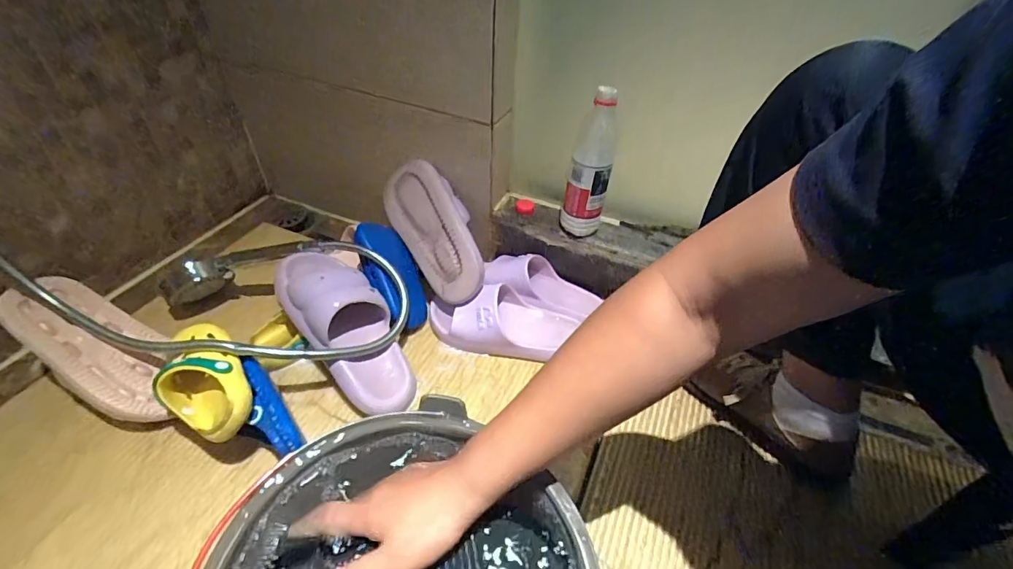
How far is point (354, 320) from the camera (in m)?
0.596
